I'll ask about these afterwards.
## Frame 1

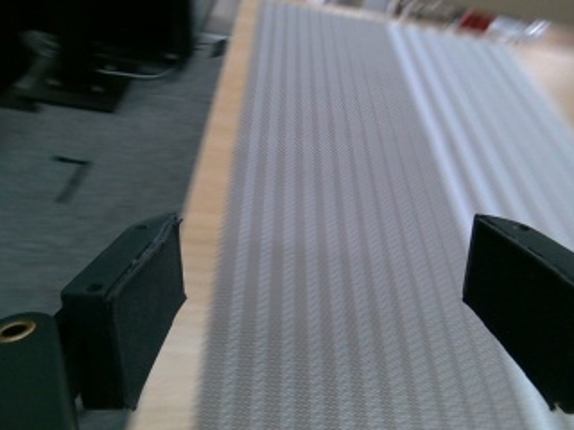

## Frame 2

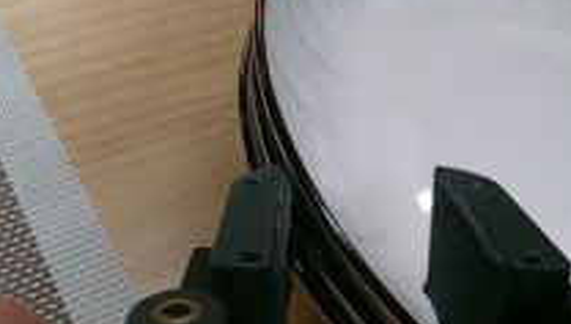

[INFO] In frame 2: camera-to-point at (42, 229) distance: 5.4 in
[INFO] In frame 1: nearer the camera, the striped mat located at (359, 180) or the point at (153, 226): The point at (153, 226)
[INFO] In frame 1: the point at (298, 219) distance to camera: 9.5 in
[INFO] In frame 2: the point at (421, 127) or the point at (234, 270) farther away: The point at (421, 127)
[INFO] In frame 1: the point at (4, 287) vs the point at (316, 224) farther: The point at (4, 287)
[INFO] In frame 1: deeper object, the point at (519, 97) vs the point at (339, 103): The point at (519, 97)
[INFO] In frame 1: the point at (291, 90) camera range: 13.3 in
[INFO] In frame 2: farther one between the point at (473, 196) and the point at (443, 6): The point at (443, 6)
